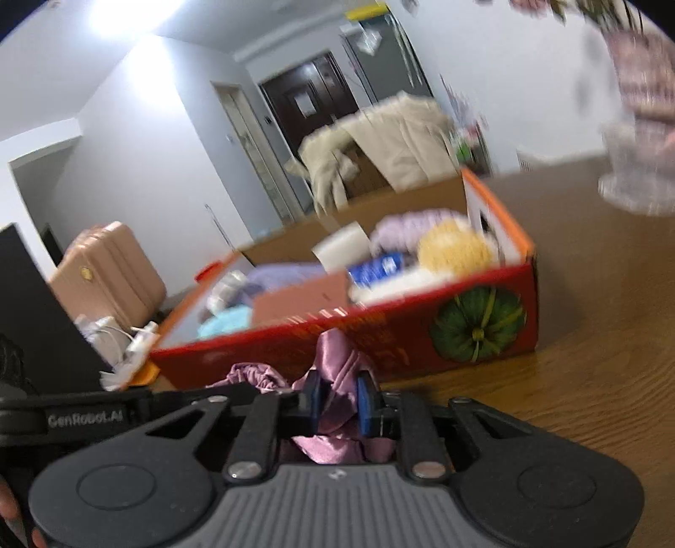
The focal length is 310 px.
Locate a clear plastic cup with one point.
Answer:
(633, 169)

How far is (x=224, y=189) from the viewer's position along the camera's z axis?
8.428 feet

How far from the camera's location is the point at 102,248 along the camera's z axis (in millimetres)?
489

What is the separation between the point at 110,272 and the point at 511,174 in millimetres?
776

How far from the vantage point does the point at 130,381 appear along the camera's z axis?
373mm

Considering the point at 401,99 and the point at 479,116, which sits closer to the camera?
the point at 401,99

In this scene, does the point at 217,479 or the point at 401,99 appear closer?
the point at 217,479

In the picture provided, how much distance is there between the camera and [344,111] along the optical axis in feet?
12.989

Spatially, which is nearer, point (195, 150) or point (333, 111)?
point (195, 150)

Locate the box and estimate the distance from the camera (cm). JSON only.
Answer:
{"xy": [380, 337], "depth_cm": 18.7}

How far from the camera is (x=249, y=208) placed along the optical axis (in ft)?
9.563

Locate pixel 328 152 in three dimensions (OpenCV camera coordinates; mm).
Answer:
(-35, -515, 977)

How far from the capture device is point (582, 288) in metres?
0.196

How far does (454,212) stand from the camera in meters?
0.355

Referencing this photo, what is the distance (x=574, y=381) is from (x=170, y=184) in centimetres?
322.0

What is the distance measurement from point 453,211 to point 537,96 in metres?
0.876

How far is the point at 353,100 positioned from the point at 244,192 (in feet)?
7.764

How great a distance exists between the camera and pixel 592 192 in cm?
29.7

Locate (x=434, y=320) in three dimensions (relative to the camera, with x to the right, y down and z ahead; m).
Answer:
(0.054, 0.009, 0.173)
